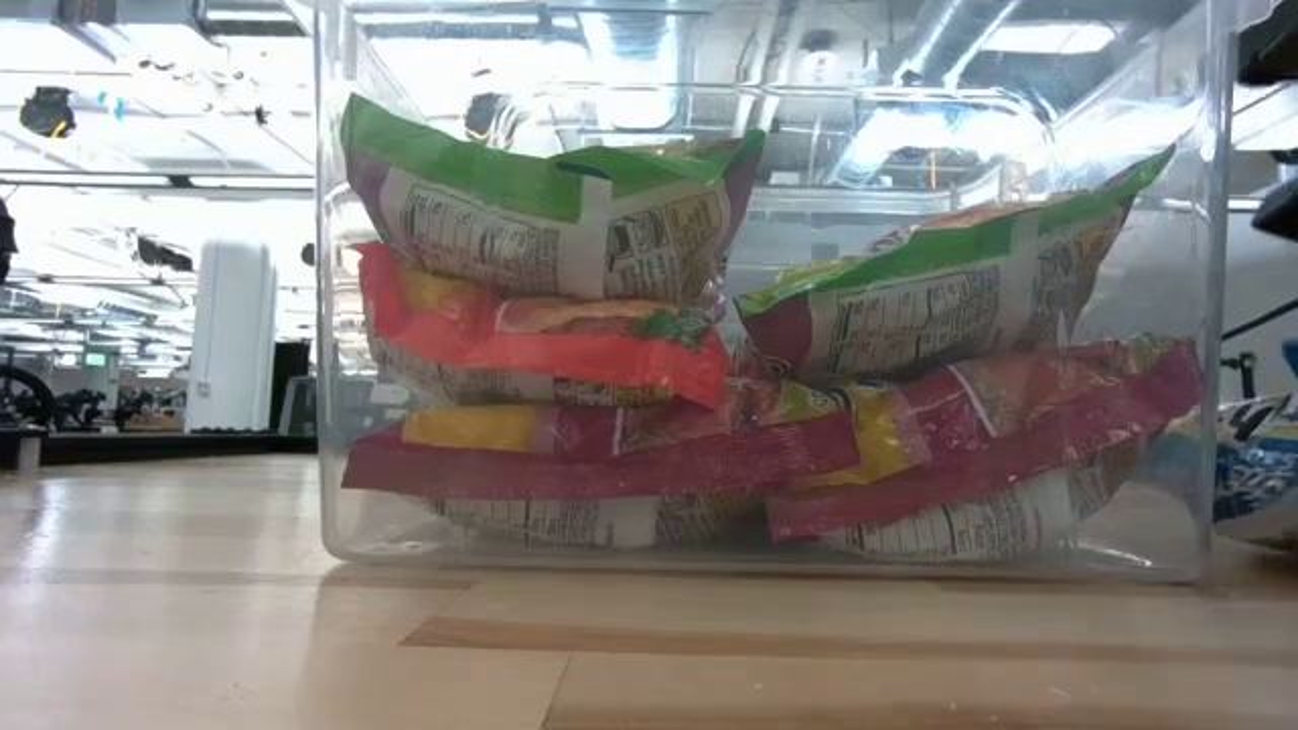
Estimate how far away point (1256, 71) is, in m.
0.228
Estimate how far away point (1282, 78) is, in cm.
22.6
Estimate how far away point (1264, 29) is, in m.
0.213
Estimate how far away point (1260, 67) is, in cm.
22.4
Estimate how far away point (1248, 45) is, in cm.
22.2
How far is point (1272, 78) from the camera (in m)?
0.227
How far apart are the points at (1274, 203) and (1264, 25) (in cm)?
8.7
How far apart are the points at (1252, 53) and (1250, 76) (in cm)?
1.1
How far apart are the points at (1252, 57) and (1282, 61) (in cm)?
1.1
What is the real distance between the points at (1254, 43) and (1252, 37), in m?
0.003
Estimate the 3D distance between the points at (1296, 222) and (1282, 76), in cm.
8.0
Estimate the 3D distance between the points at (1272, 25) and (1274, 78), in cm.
2.6
